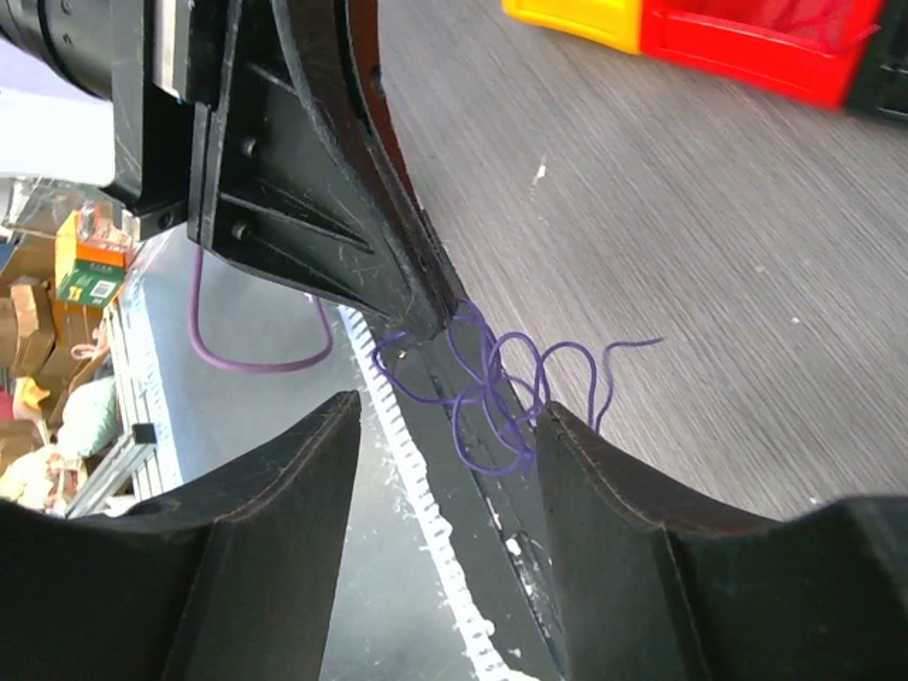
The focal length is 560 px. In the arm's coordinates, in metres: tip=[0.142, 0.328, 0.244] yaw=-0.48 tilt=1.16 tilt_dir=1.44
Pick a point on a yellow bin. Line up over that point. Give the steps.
Yellow bin: pixel (619, 24)
Going straight down, the gripper lands at: (687, 423)
Error right in the image ~ -0.012 m
Error up in the image ~ 0.240 m
Image right, in the arm's axes = (cos(yaw), sin(yaw)) = (cos(-0.48), sin(-0.48)) = (0.887, -0.462)
Image up, in the arm's axes = (-sin(yaw), cos(yaw)) = (0.462, 0.887)
Move = error right * image right + error up * image up = -0.012 * (0.887, -0.462) + 0.240 * (0.462, 0.887) = (0.100, 0.218) m
Target = tip + move = (0.142, 0.328) + (0.100, 0.218) = (0.242, 0.546) m
Distance to move = sqrt(0.100**2 + 0.218**2) = 0.240 m
Lined up before moving (within 0.02 m)? 0.240 >= 0.02, so no
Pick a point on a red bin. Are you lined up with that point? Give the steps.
Red bin: pixel (792, 48)
Going straight down, the gripper lands at: (687, 423)
Error right in the image ~ 0.075 m
Error up in the image ~ 0.181 m
Image right, in the arm's axes = (cos(yaw), sin(yaw)) = (cos(-0.48), sin(-0.48)) = (0.887, -0.462)
Image up, in the arm's axes = (-sin(yaw), cos(yaw)) = (0.462, 0.887)
Move = error right * image right + error up * image up = 0.075 * (0.887, -0.462) + 0.181 * (0.462, 0.887) = (0.150, 0.126) m
Target = tip + move = (0.142, 0.328) + (0.150, 0.126) = (0.292, 0.454) m
Distance to move = sqrt(0.150**2 + 0.126**2) = 0.196 m
Lined up (within 0.02 m)? 0.196 >= 0.02, so no
